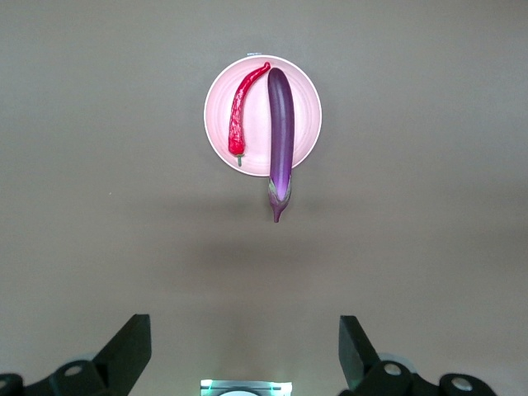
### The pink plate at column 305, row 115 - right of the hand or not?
yes

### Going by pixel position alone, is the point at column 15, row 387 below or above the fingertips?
below

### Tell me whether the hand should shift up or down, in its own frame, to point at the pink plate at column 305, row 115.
up

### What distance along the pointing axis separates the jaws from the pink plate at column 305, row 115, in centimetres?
around 40.3cm

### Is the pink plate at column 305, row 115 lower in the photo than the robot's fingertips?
no

